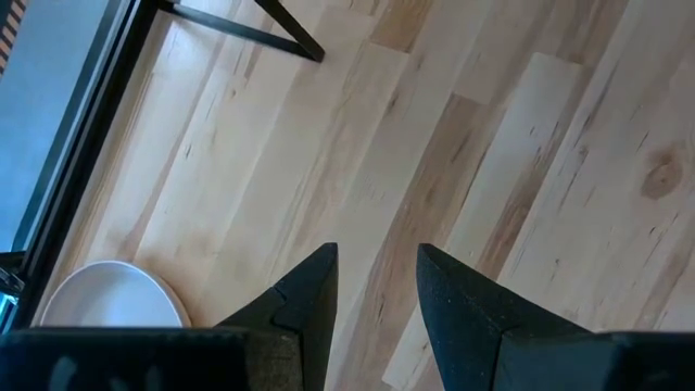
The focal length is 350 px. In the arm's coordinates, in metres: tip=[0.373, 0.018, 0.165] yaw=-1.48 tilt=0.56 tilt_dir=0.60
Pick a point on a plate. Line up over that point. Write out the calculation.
Plate: pixel (112, 294)
Going straight down, the gripper lands at: (428, 250)
Gap right in the picture ≈ -0.320 m
Gap up in the picture ≈ -0.047 m
Picture right, in the arm's axes = (cos(yaw), sin(yaw)) = (cos(-1.48), sin(-1.48)) = (0.091, -0.996)
Picture up, in the arm's axes = (-sin(yaw), cos(yaw)) = (0.996, 0.091)
Move = gap right × picture right + gap up × picture up = -0.320 × (0.091, -0.996) + (-0.047) × (0.996, 0.091) = (-0.076, 0.314) m
Goal = tip + move = (0.373, 0.018) + (-0.076, 0.314) = (0.297, 0.332) m
Length of the move = √((-0.076)² + 0.314²) = 0.323 m
Lined up before moving (within 0.02 m)? 0.323 ≥ 0.02, so no
